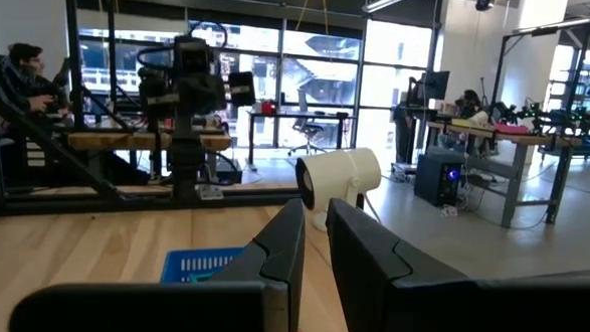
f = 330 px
1. Camera-to-spot at <245, 94> range?
About 1.9ft.
2. From the camera's point of view, how much farther is the spot at <54, 133> than the spot at <15, 276>?
About 3.6ft.
3. Compute the depth of the spot at <340, 67> in camera coordinates.
About 14.8ft.
4. Distance of the spot at <96, 19> from the lens?
About 10.9ft.
